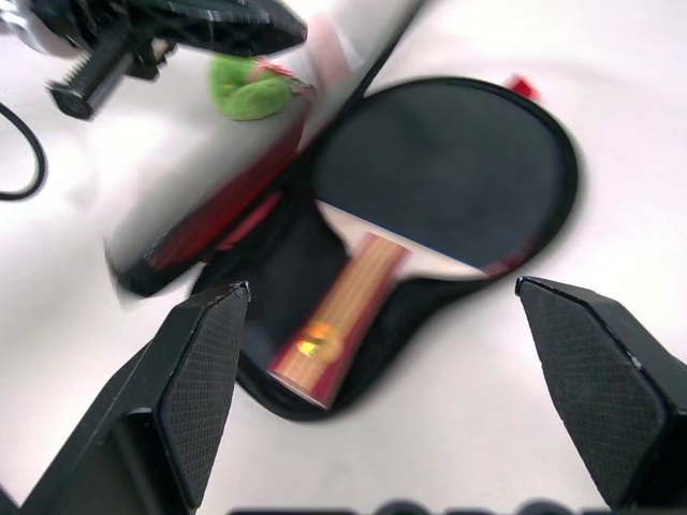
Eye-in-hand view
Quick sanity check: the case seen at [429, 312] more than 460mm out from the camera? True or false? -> false
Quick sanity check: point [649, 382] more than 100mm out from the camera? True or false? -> false
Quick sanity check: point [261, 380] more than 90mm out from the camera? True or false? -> true
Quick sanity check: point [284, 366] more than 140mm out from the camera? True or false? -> true
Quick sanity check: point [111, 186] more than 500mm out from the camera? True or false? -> false
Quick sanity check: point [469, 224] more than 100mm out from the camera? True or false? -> true
